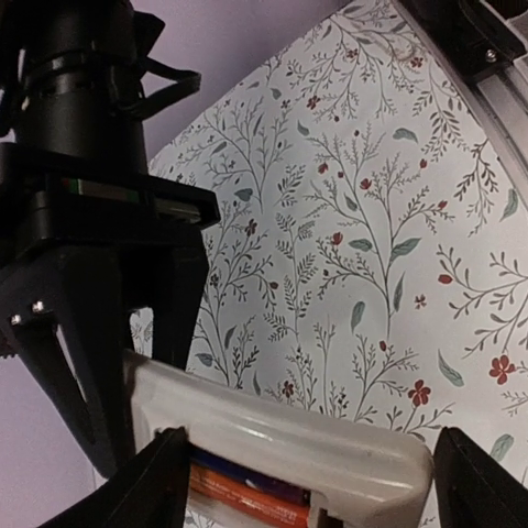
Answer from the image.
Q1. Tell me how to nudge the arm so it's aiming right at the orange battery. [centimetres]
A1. Roughly 1.0 cm left and 1.1 cm down.

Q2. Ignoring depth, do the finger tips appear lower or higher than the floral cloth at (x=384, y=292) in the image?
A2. In the image, the finger tips appear lower than the floral cloth at (x=384, y=292).

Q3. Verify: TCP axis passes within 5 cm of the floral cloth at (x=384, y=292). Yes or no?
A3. no

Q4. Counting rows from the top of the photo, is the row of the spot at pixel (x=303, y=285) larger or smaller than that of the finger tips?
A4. The row number is smaller for the spot at pixel (x=303, y=285).

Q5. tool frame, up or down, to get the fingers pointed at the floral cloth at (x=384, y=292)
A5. It's down.

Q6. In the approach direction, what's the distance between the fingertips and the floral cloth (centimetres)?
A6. Still 19.6 cm.

